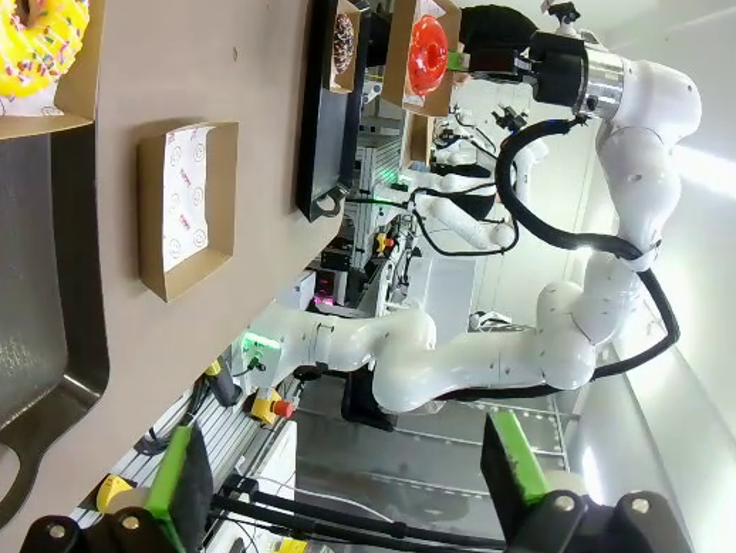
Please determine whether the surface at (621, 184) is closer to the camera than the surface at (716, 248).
Yes
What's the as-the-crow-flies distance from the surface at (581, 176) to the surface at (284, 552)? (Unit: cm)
Just about 427 centimeters.
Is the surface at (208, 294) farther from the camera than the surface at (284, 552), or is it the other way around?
That would be the surface at (284, 552).
